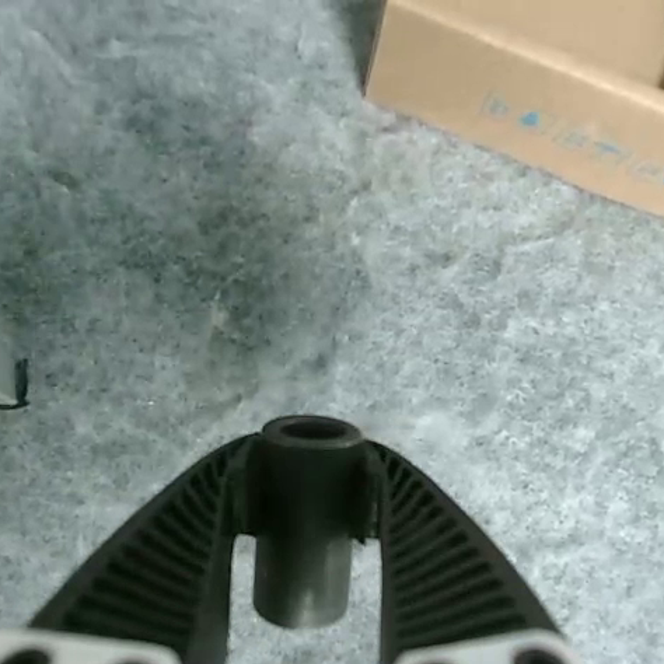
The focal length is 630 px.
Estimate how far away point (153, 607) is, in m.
0.082
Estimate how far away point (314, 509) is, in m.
0.115
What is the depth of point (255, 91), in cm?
19.0
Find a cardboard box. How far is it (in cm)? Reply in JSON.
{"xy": [551, 111], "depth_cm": 16.5}
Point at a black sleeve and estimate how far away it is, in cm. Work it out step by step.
Position in the image: (301, 540)
Edges: (300, 627), (321, 416)
Size in the image = sqrt((321 - 300)^2 + (627 - 416)^2) = 212 px
True size ≈ 4.1 cm
Depth = focal length * true size / size in the image = 630 * 4.1 / 212 = 12.2 cm
